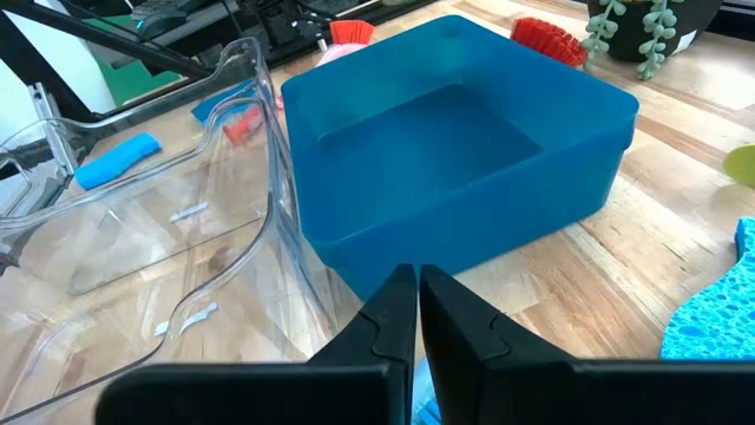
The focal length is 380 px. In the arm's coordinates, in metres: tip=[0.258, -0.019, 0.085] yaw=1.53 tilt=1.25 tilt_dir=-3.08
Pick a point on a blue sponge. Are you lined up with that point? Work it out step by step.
Blue sponge: pixel (711, 325)
Where the gripper would land if lowered straight down: (478, 416)
Error right in the image ~ 0.106 m
Error up in the image ~ 0.022 m
Image right, in the arm's axes = (cos(yaw), sin(yaw)) = (cos(1.53), sin(1.53)) = (0.041, 0.999)
Image up, in the arm's axes = (-sin(yaw), cos(yaw)) = (-0.999, 0.041)
Move = error right * image right + error up * image up = 0.106 * (0.041, 0.999) + 0.022 * (-0.999, 0.041) = (-0.018, 0.107) m
Goal = tip + move = (0.258, -0.019) + (-0.018, 0.107) = (0.240, 0.088) m
Distance to move = sqrt((-0.018)**2 + 0.107**2) = 0.109 m
Lined up (within 0.02 m)? 0.109 >= 0.02, so no
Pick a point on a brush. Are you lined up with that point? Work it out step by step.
Brush: pixel (536, 33)
Where the gripper would land if lowered straight down: (478, 416)
Error right in the image ~ 0.120 m
Error up in the image ~ 0.311 m
Image right, in the arm's axes = (cos(yaw), sin(yaw)) = (cos(1.53), sin(1.53)) = (0.041, 0.999)
Image up, in the arm's axes = (-sin(yaw), cos(yaw)) = (-0.999, 0.041)
Move = error right * image right + error up * image up = 0.120 * (0.041, 0.999) + 0.311 * (-0.999, 0.041) = (-0.306, 0.133) m
Goal = tip + move = (0.258, -0.019) + (-0.306, 0.133) = (-0.048, 0.114) m
Distance to move = sqrt((-0.306)**2 + 0.133**2) = 0.334 m
Lined up (within 0.02 m)? 0.334 >= 0.02, so no
